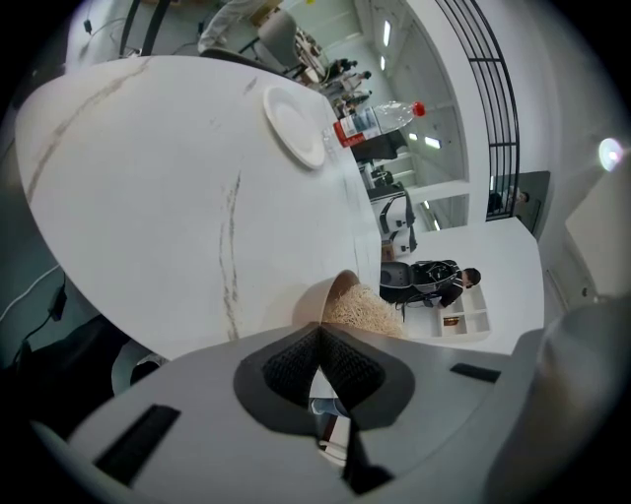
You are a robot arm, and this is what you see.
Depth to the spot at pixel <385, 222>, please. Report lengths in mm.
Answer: Roughly 2068 millimetres
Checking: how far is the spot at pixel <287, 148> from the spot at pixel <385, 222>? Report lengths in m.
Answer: Roughly 2.184 metres
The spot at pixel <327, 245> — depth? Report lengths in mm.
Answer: Roughly 237 millimetres
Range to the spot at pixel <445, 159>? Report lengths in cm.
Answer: Roughly 253.8 centimetres
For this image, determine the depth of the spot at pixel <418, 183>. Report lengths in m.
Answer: Roughly 3.945 metres
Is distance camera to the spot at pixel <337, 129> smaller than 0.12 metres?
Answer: No
